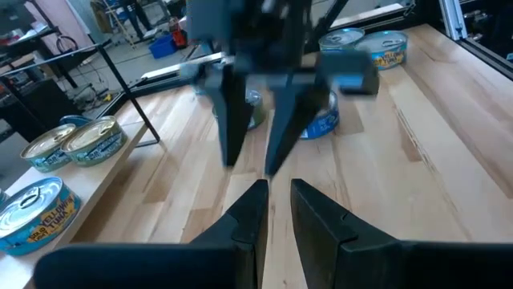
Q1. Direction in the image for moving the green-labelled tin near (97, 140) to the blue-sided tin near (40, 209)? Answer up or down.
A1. Down

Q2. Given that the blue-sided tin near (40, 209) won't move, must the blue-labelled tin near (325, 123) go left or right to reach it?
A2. Left

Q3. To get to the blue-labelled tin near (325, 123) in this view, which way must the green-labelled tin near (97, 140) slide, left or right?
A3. Right

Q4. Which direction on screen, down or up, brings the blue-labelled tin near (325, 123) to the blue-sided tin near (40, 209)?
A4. Down

